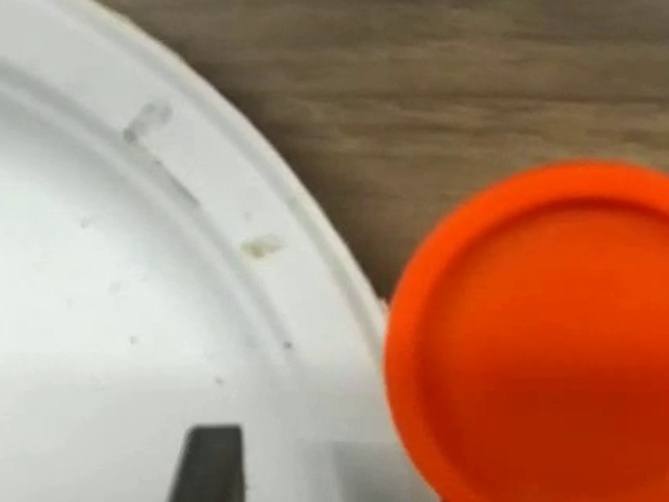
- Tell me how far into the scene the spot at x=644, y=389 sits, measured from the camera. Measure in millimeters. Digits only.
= 149
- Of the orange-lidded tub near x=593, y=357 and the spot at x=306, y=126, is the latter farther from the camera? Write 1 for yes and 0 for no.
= 1
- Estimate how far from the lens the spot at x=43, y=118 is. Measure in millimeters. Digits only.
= 192
